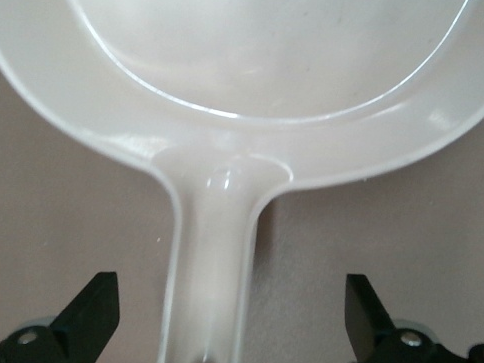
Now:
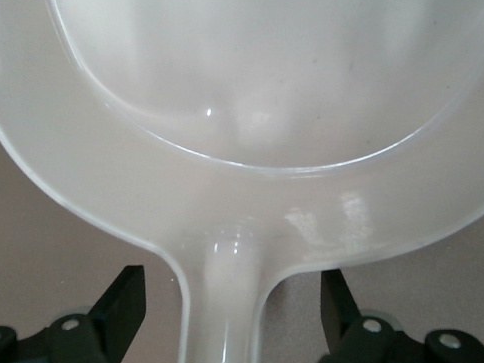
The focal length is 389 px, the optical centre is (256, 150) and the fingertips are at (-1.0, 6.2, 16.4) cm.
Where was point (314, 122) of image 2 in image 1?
[303, 74]
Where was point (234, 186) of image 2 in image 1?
[226, 132]
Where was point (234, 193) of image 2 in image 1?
[226, 137]
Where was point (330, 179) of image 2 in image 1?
[318, 128]
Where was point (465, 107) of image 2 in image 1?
[446, 55]
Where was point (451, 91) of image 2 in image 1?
[433, 42]
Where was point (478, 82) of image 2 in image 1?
[458, 32]
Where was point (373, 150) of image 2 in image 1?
[360, 102]
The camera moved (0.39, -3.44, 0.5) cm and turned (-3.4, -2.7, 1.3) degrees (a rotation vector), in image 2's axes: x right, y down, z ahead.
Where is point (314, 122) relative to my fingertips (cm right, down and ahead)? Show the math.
Match in image 1: (303, 74)
Lens distortion: small
Without the rotation = (303, 74) rotated by (3.4, 2.7, -1.3) degrees = (320, 48)
Shift in y = 48 - 122 = -74 px
Pixels from centre = 48 - 150 = -102 px
Depth = (focal length × move down - pixels from centre × move ahead) / shift = (389 × (-3.44) - (-102) × 0.5) / (-74) = (-1338.16 - (-51)) / (-74) = -1287.16 / (-74) = 17.4 cm
Right of the camera = (x - centre x) × depth / focal length = (314 - 256) × 17.4 / 389 = 2.6 cm
Down from the camera = (y - centre y) × depth / focal length = (122 - 150) × 17.4 / 389 = -1.3 cm
Offset = (right, down, depth) - fingertips = (2.6, -1.3, 17.4) - (-1.0, 6.2, 16.4) = (3.6, -7.5, 1.0) cm
Would the fingertips close on that exact spot? no
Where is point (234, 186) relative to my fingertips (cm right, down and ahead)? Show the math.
Match in image 1: (226, 132)
Lens distortion: small
Without the rotation = (226, 132) rotated by (3.4, 2.7, -1.3) degrees = (244, 109)
Shift in y = 109 - 186 = -77 px
Pixels from centre = 109 - 150 = -41 px
Depth = (focal length × move down - pixels from centre × move ahead) / shift = (389 × (-3.44) - (-41) × 0.5) / (-77) = (-1338.16 - (-20.5)) / (-77) = -1317.66 / (-77) = 17.1 cm
Right of the camera = (x - centre x) × depth / focal length = (234 - 256) × 17.1 / 389 = -1.0 cm
Down from the camera = (y - centre y) × depth / focal length = (186 - 150) × 17.1 / 389 = 1.6 cm
Offset = (right, down, depth) - fingertips = (-1.0, 1.6, 17.1) - (-1.0, 6.2, 16.4) = (0.0, -4.6, 0.7) cm
Would the fingertips close on that exact spot? no
